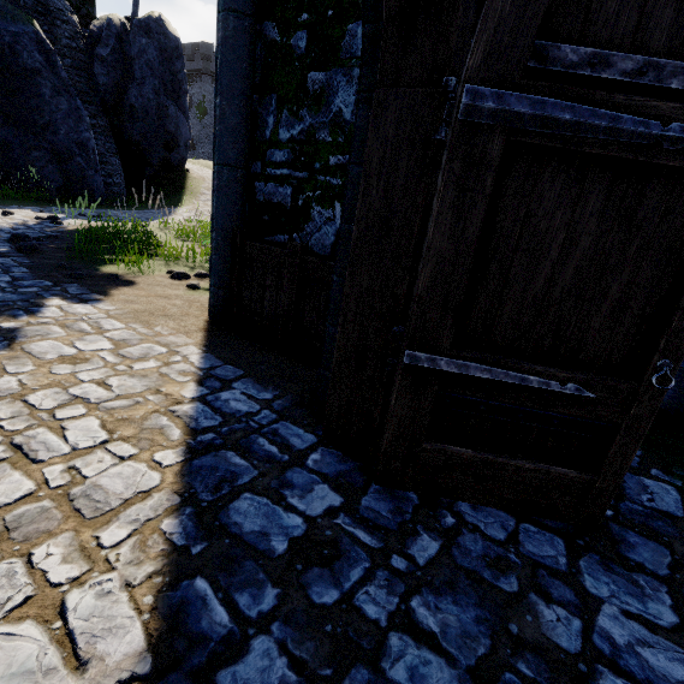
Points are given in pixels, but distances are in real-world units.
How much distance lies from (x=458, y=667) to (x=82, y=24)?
101 ft

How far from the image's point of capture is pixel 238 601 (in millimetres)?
1550

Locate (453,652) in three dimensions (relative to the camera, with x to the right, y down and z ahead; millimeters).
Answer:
(446, 1240, 1469)

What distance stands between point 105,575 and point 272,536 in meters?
0.70

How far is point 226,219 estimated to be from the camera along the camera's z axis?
4466 millimetres

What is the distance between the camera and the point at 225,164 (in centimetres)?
428

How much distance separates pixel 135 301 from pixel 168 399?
2.79 metres

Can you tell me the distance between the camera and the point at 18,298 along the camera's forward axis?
459 cm

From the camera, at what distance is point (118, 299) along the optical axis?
512 centimetres

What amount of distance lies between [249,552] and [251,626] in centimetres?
35

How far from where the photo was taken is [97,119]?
64.1 feet

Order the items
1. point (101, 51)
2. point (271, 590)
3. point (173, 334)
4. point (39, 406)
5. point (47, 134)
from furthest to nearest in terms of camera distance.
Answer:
point (101, 51) > point (47, 134) > point (173, 334) > point (39, 406) > point (271, 590)

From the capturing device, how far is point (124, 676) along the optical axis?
126 centimetres

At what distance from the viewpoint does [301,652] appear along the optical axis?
1398 millimetres

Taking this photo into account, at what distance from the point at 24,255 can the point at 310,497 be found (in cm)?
714

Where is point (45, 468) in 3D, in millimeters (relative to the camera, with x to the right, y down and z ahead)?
(-1613, 692, 2107)

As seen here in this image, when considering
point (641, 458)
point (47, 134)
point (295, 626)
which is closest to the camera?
point (295, 626)

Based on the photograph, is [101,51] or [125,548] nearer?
[125,548]

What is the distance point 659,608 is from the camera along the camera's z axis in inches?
69.2

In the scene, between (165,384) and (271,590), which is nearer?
(271,590)

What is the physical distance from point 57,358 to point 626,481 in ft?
15.0

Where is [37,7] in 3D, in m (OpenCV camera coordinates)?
(-13.11, -14.36, 17.63)

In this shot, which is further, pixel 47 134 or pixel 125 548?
pixel 47 134
